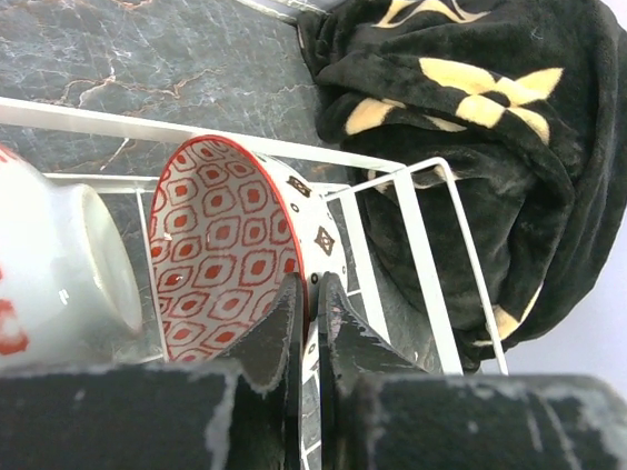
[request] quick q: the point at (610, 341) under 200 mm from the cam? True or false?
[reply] False
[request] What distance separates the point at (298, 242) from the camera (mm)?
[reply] 133
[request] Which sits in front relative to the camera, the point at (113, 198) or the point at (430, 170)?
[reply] point at (113, 198)
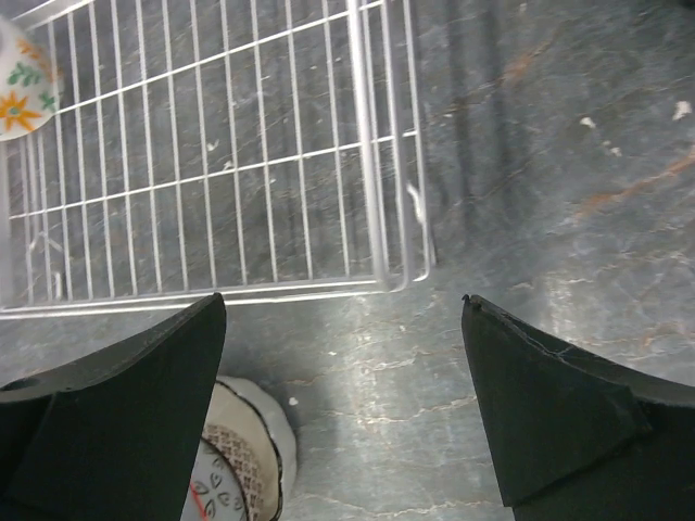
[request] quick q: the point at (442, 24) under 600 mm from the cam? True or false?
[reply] True
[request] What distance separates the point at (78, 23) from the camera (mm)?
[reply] 419
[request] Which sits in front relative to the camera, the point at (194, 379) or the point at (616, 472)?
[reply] point at (616, 472)
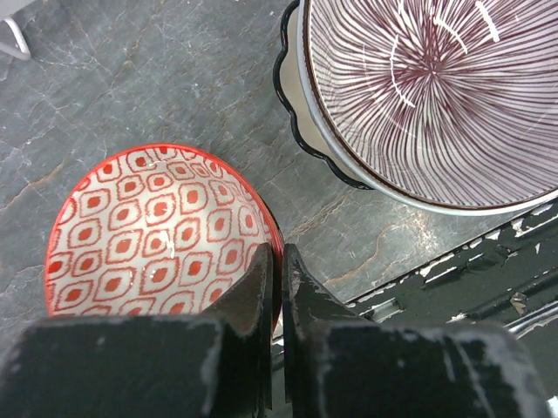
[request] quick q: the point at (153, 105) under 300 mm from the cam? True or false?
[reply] True
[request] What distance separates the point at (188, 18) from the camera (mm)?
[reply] 232
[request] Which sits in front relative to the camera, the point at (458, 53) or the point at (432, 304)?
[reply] point at (458, 53)
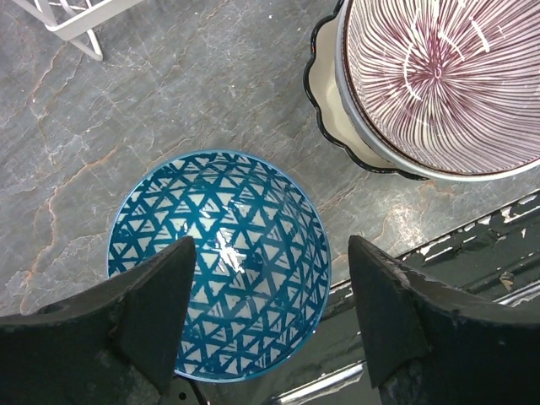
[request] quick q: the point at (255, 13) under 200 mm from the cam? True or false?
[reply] False
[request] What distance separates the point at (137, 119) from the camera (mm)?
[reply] 278
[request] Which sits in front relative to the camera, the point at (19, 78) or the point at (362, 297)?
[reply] point at (362, 297)
